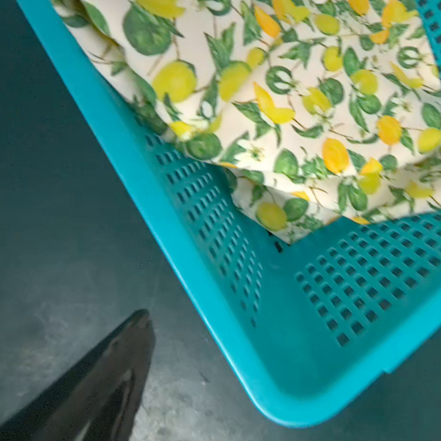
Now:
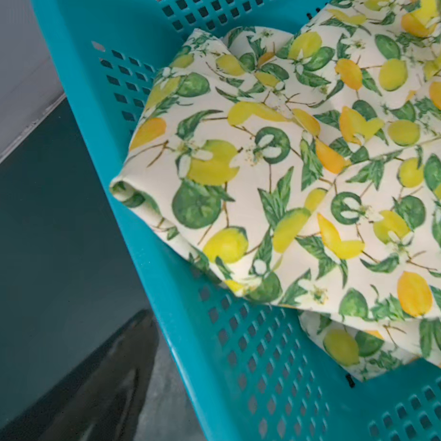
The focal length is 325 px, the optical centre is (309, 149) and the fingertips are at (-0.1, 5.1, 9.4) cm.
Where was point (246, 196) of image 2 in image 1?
[194, 36]
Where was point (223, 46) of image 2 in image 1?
out of view
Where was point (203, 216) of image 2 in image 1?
[155, 44]
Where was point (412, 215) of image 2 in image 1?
[333, 94]
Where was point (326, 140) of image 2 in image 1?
[262, 10]
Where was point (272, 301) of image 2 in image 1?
[213, 158]
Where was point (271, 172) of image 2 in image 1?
[215, 22]
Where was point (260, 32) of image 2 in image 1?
out of view
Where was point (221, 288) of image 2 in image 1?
[165, 142]
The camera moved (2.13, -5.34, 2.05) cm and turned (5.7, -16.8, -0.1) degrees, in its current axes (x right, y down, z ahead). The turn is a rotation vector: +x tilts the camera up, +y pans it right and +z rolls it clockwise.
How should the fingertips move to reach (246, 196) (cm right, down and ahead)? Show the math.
Match in image 1: (194, 36)
Lens distortion: small, but non-square pixels can throw off triangulation
Depth: about 15.1 cm
Right of the camera: about -2.9 cm
Down from the camera: about 2.0 cm
Offset = (right, down, depth) - fingertips = (-2.9, 2.0, 15.1) - (-0.1, 5.1, 9.4) = (-2.8, -3.1, 5.7) cm
If I closed now, would that point be between the fingertips? no
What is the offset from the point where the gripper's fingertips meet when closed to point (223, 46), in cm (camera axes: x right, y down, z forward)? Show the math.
Match in image 1: out of view, so can't triangulate
Depth: about 21.3 cm
Right of the camera: about -5.6 cm
Down from the camera: about -6.3 cm
Offset = (right, down, depth) - fingertips = (-5.6, -6.3, 21.3) - (-0.1, 5.1, 9.4) = (-5.5, -11.4, 11.9) cm
If I closed now, would that point be between the fingertips? no
